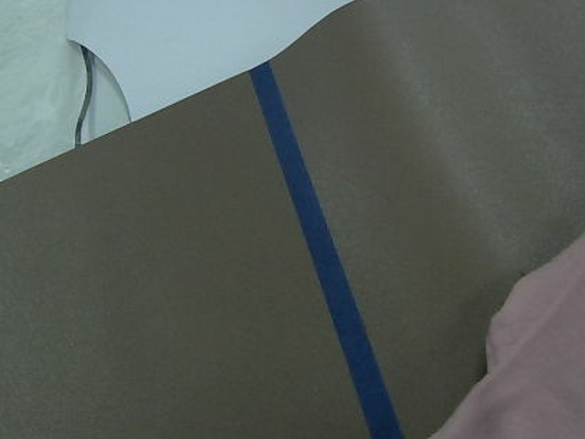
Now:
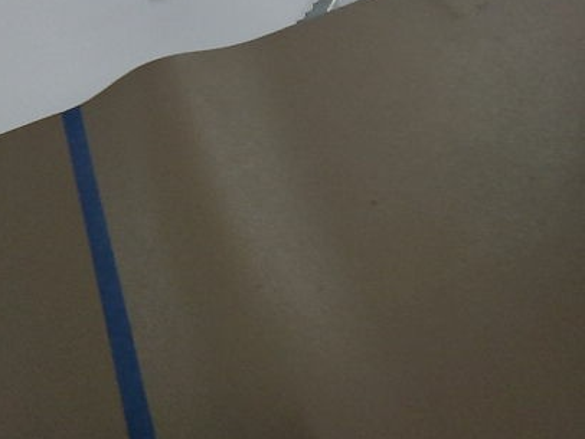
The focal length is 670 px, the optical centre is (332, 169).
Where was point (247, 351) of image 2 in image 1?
[509, 354]
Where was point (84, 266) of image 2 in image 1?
[295, 249]
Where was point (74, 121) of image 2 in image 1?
[265, 79]
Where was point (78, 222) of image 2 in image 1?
[282, 196]
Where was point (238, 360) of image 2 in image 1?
[499, 365]
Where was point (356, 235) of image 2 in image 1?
out of view
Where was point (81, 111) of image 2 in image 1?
[272, 67]
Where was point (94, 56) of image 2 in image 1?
[257, 11]
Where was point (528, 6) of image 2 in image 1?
out of view
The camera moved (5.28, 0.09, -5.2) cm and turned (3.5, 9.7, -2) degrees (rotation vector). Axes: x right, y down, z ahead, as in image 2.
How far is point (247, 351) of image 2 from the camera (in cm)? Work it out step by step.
Same point in image 1: (509, 354)
Lens distortion: small
Without the rotation = (509, 354) rotated by (-3.5, -9.7, 2) degrees = (387, 397)
Shift in x = 387 - 247 = 140 px
Pixels from centre = 387 - 332 = 55 px
Depth = (focal length * move right - pixels from centre * move ahead) / shift = (670 * 5.28 - 55 * (-5.2)) / 140 = (3537.6 - (-286)) / 140 = 3823.6 / 140 = 27.3 cm
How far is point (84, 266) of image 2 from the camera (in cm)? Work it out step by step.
Same point in image 1: (295, 249)
Lens distortion: small
Without the rotation = (295, 249) rotated by (-3.5, -9.7, 2) degrees = (174, 290)
Shift in x = 174 - 84 = 90 px
Pixels from centre = 174 - 332 = -158 px
Depth = (focal length * move right - pixels from centre * move ahead) / shift = (670 * 5.28 - (-158) * (-5.2)) / 90 = (3537.6 - 821.6) / 90 = 2716 / 90 = 30.2 cm
